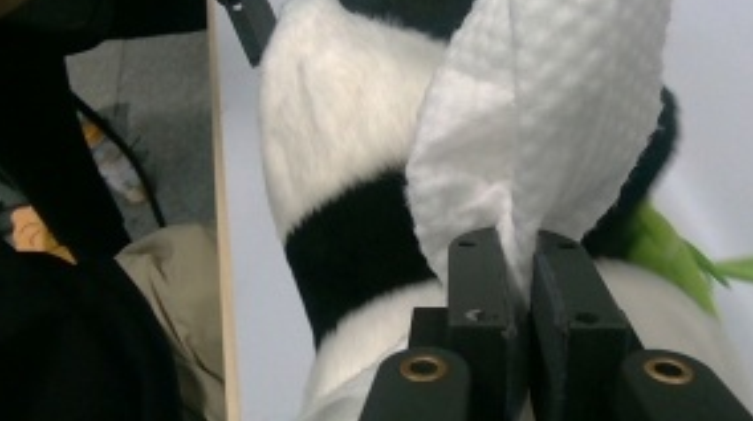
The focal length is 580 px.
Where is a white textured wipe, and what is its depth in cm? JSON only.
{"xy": [542, 107], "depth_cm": 8.9}
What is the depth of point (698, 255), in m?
0.268
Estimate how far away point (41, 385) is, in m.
0.310
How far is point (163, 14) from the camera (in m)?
1.250
